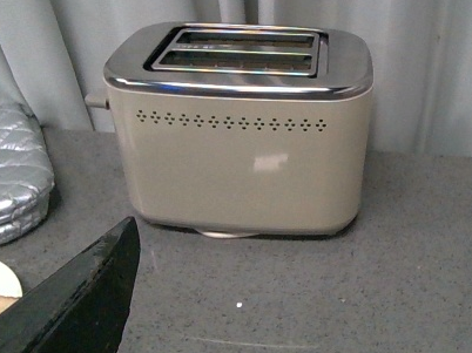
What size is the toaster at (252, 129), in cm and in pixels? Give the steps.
Actual span ≈ 23.4 cm
Edges: (115, 126), (366, 133)
Span in pixels = sqrt((366 - 115)^2 + (133 - 126)^2) = 251 px
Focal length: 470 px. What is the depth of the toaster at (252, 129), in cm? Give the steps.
Distance from the camera = focal length * actual span / span in pixels = 470 * 23.4 / 251 = 43.8 cm
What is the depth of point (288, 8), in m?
0.59
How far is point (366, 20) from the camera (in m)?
0.58
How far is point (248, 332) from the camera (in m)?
0.40
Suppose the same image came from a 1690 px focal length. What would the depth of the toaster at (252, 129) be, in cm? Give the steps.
Distance from the camera = focal length * actual span / span in pixels = 1690 * 23.4 / 251 = 157.6 cm
